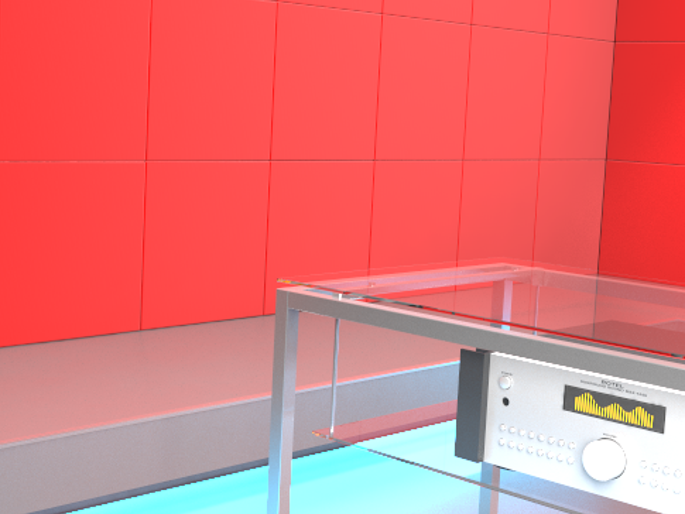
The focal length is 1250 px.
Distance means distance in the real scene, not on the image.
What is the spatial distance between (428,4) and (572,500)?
10.3 feet

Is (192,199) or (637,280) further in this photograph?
(192,199)

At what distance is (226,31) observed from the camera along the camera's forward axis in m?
3.77

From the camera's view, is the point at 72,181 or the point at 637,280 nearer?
the point at 637,280

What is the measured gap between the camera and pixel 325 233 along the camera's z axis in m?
4.20

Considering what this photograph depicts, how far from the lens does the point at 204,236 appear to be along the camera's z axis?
3802 millimetres

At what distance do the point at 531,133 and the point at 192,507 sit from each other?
261cm

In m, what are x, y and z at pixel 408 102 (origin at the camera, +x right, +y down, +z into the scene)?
(0.23, -0.55, 4.43)

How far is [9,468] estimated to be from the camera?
96.1 inches

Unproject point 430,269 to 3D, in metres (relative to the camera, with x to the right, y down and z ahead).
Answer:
(0.14, 0.02, 1.98)

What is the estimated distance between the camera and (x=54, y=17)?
332cm

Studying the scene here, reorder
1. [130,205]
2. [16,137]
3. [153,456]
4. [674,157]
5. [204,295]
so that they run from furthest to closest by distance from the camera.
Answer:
[674,157], [204,295], [130,205], [16,137], [153,456]

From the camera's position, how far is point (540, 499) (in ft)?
5.01

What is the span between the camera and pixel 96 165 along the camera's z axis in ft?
11.4

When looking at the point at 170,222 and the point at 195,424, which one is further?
the point at 170,222

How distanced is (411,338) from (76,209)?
3.52 ft

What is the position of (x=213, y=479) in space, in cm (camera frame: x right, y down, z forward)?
(-32, 55, 311)

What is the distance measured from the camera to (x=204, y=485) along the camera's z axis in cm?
306

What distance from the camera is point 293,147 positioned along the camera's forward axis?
4.04 m

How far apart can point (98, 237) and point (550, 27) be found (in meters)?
2.30

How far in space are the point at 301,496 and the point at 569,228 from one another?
2.60 metres

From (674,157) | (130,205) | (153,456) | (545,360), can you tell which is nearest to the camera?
(545,360)

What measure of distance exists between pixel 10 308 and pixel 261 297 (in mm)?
936
